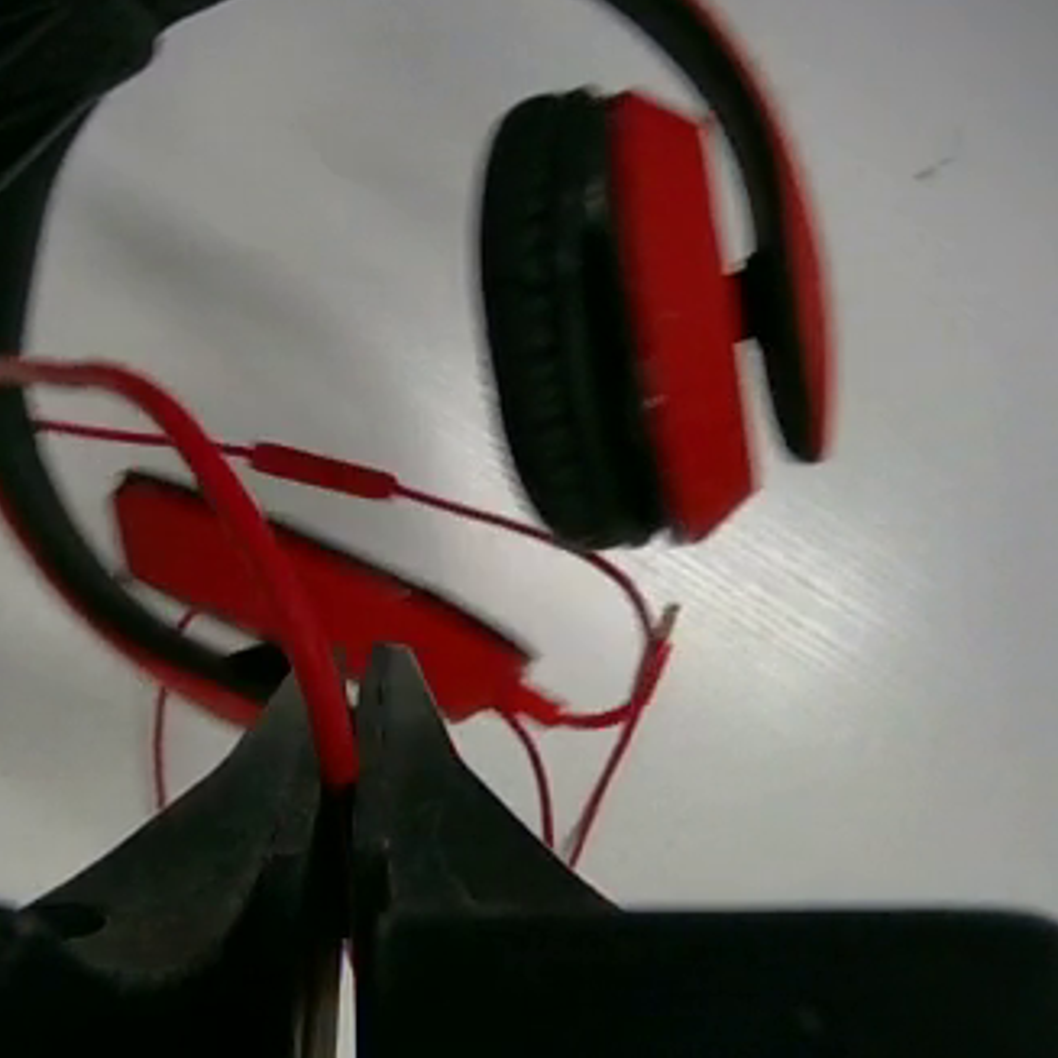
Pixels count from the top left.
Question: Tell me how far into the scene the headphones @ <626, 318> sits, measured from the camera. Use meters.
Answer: 0.215

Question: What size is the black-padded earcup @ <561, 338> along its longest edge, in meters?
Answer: 0.082

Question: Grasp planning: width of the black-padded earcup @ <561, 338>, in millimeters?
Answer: 24

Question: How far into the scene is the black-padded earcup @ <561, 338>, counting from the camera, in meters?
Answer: 0.217

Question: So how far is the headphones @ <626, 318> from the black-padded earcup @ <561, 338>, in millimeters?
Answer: 11

